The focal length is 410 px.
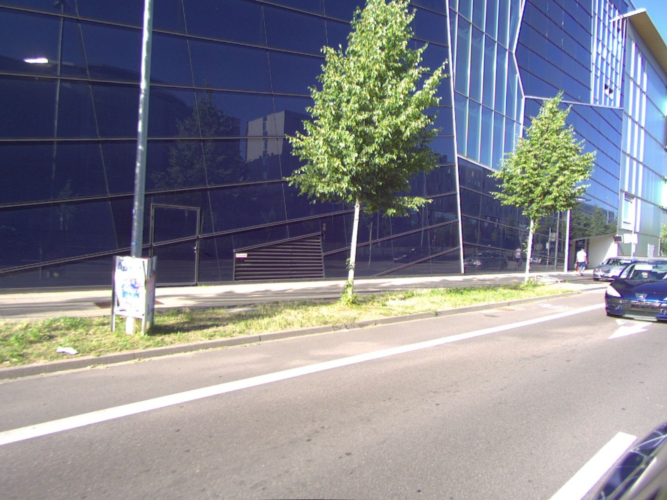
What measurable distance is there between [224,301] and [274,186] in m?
5.17

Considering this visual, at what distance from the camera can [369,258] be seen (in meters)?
16.7

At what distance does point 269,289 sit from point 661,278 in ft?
32.6

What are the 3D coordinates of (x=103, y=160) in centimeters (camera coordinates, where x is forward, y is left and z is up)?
(991, 568, 214)

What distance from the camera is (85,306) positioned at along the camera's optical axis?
7794 mm

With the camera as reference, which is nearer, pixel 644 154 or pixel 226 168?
pixel 226 168

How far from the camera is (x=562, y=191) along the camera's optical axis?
50.9 feet

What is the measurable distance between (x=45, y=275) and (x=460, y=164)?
18038mm

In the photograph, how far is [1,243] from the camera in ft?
28.2

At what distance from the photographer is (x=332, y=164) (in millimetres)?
8530

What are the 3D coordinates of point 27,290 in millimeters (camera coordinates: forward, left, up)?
(8949, 6873, -880)

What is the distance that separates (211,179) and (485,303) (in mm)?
8572

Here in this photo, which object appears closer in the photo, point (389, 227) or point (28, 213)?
point (28, 213)

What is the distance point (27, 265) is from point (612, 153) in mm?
43163

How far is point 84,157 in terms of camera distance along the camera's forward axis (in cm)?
960

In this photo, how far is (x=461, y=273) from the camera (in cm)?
2135

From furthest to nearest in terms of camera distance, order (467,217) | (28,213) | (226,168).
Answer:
(467,217) → (226,168) → (28,213)

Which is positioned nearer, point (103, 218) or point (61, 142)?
point (61, 142)

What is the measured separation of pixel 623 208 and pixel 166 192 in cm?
4313

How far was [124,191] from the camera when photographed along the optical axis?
33.5ft

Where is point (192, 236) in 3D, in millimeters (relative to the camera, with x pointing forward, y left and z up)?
(11514, 3991, 386)

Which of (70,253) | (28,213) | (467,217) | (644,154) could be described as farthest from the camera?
(644,154)

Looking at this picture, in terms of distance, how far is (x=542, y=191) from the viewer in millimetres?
16004
